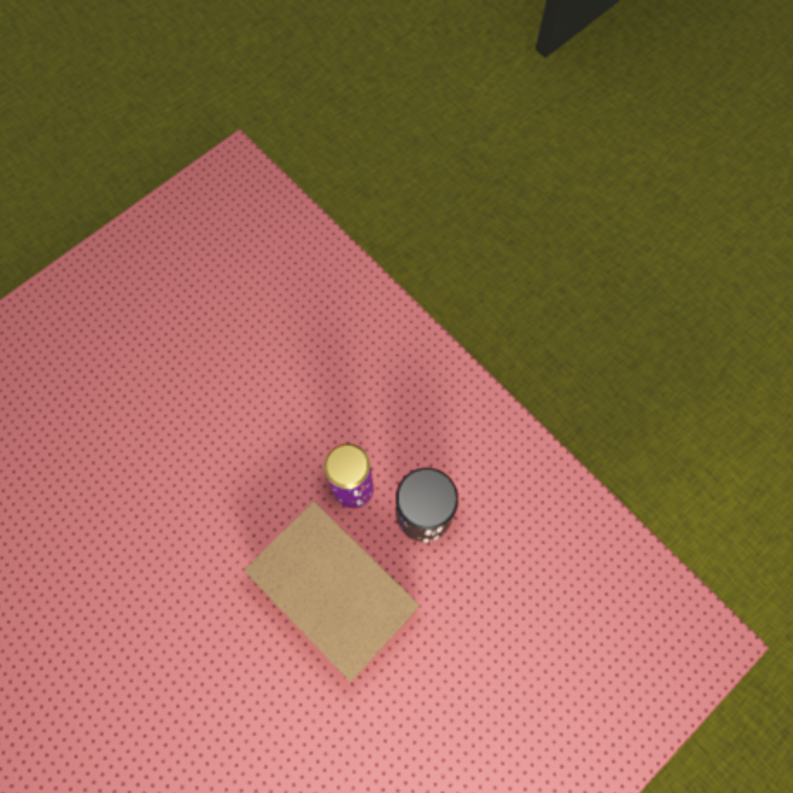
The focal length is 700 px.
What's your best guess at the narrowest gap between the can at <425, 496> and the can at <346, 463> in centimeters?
3 cm.
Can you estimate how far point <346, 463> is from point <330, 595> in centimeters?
15 cm.
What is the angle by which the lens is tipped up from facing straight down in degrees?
19 degrees.
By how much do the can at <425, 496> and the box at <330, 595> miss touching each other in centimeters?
5 cm.
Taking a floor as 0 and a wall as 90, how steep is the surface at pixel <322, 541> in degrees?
0 degrees.
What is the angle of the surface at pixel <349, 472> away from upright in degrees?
89 degrees.
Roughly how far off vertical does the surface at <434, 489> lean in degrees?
90 degrees.
